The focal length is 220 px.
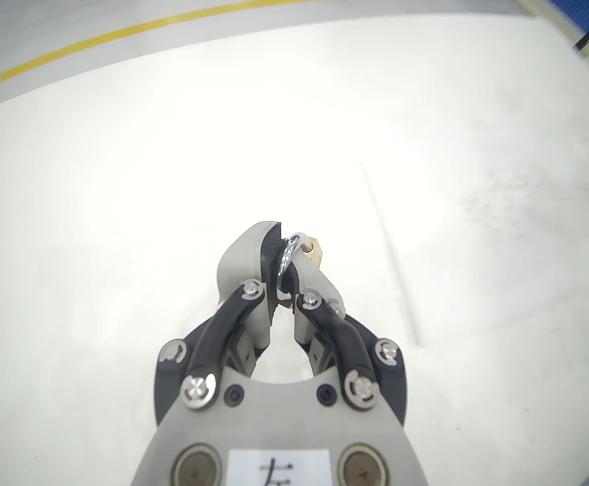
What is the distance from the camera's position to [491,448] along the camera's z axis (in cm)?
16.4

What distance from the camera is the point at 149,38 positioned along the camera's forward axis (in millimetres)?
1218

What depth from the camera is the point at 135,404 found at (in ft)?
0.520

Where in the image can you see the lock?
(314, 249)

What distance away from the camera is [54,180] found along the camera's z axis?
19.7cm

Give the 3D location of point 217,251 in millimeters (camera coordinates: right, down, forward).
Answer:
(-59, 7, 190)

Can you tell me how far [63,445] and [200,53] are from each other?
399 millimetres

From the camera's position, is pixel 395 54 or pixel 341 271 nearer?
pixel 341 271

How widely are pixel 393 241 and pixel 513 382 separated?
0.167m

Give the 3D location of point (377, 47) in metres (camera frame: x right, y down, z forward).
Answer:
(0.116, -0.248, 0.263)

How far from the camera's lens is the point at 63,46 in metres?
1.178

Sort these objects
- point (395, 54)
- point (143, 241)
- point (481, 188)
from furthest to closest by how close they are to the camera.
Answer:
point (395, 54) > point (481, 188) > point (143, 241)

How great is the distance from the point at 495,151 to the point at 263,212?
10.63 inches

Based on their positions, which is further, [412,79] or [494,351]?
[412,79]

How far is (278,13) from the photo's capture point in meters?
1.332

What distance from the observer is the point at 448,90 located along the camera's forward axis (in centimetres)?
25.2

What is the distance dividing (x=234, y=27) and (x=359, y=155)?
167.5 cm

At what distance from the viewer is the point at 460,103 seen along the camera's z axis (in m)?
0.248
